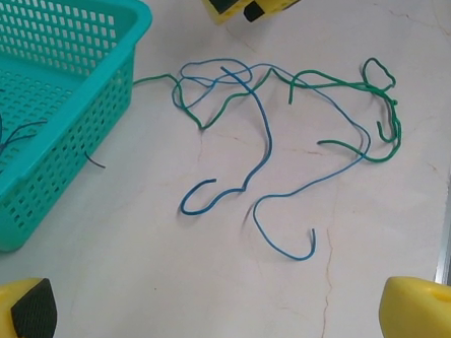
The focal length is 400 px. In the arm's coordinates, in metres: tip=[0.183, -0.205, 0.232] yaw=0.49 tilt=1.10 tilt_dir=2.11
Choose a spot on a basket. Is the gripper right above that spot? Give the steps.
Basket: pixel (66, 3)
Going straight down, the gripper lands: below the picture
Error right in the picture ≈ -0.156 m
Error up in the picture ≈ 0.322 m
Picture right, in the arm's axes = (cos(yaw), sin(yaw)) = (cos(0.49), sin(0.49)) = (0.882, 0.471)
Picture up, in the arm's axes = (-sin(yaw), cos(yaw)) = (-0.471, 0.882)
Move = error right · picture right + error up · picture up = -0.156 · (0.882, 0.471) + 0.322 · (-0.471, 0.882) = (-0.289, 0.211) m
New position = tip + move = (0.183, -0.205) + (-0.289, 0.211) = (-0.106, 0.006) m
Length of the move = √((-0.289)² + 0.211²) = 0.358 m
Lined up (within 0.02 m)? 0.358 ≥ 0.02, so no
